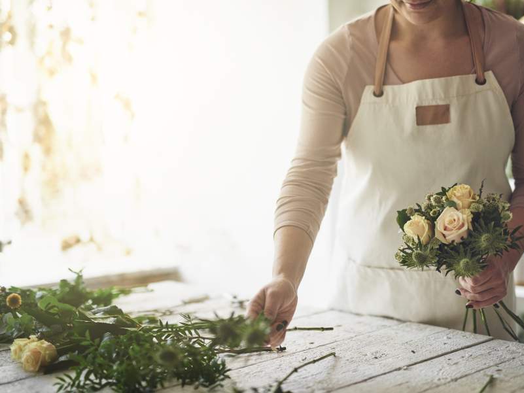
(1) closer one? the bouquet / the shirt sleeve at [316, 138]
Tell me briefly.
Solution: It's the bouquet.
